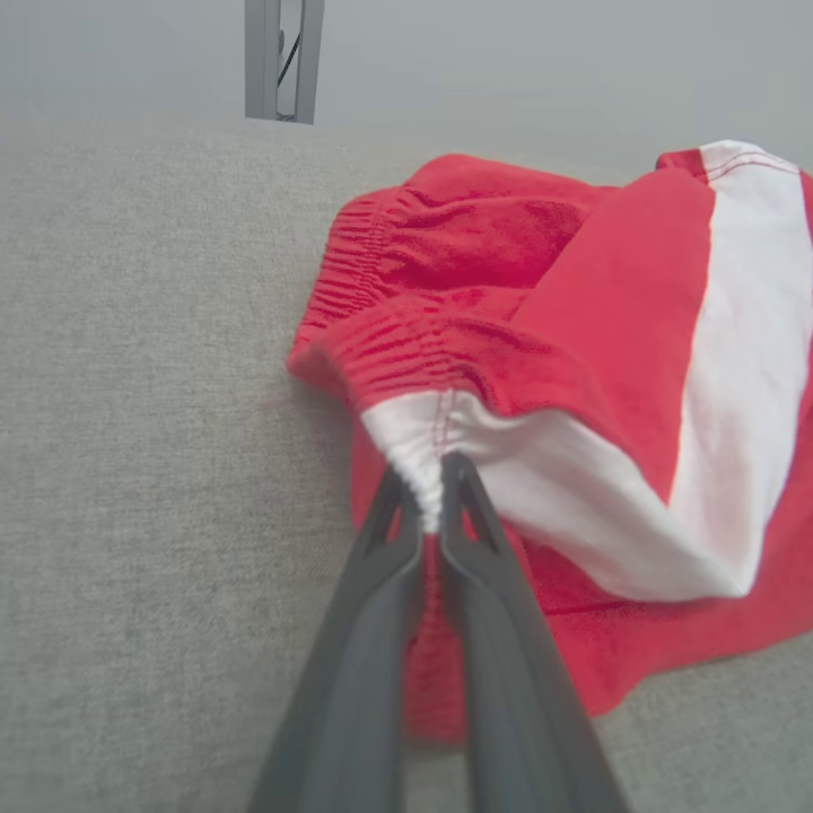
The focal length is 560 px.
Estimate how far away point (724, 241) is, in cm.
19.3
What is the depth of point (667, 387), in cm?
14.7
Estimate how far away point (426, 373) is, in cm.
9.5
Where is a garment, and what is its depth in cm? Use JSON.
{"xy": [653, 337], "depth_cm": 15.5}
